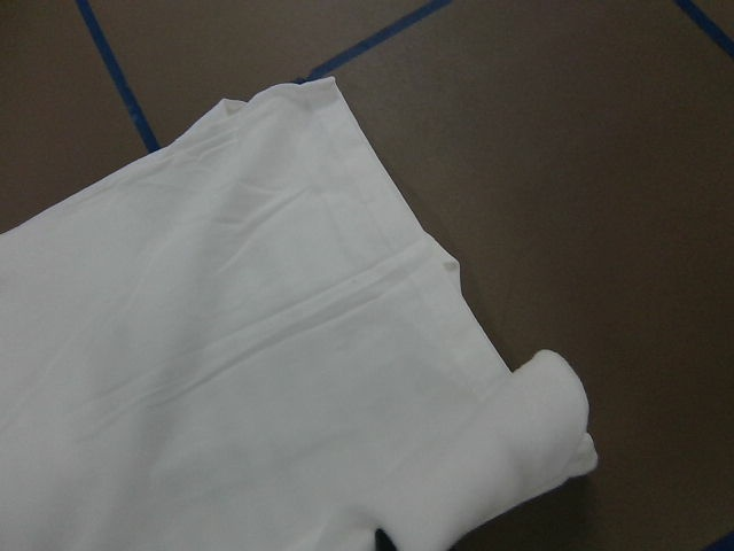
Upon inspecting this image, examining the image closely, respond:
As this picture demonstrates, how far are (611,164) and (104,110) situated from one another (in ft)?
1.29

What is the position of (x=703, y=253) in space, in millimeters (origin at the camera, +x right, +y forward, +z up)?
(207, 327, 13)

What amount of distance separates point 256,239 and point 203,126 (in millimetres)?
111

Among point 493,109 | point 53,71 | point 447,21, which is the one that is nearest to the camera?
point 493,109

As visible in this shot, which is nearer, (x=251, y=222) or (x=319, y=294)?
(x=319, y=294)

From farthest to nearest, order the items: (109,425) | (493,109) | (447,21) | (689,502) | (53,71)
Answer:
1. (53,71)
2. (447,21)
3. (493,109)
4. (109,425)
5. (689,502)

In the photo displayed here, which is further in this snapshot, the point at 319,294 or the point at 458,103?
the point at 458,103

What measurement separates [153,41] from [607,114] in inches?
14.51

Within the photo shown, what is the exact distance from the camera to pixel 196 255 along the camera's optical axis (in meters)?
0.38

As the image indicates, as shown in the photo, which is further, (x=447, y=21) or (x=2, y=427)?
(x=447, y=21)

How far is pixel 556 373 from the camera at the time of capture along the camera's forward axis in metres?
0.27

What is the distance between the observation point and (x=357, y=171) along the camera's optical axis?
1.237 feet

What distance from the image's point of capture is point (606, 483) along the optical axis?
0.972 feet

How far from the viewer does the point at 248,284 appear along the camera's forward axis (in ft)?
1.18

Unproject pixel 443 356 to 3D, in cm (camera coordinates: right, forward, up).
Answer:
(4.6, 32.4, -5.1)

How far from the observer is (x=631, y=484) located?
29.4 centimetres

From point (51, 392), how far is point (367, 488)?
0.23 metres

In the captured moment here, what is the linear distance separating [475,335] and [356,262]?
0.296 ft

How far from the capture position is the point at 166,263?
37.8 centimetres

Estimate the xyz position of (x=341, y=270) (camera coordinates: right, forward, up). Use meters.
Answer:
(-0.018, 0.350, 0.002)

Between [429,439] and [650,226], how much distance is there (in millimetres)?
194

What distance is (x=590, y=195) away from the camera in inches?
13.77

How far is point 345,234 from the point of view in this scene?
14.19 inches
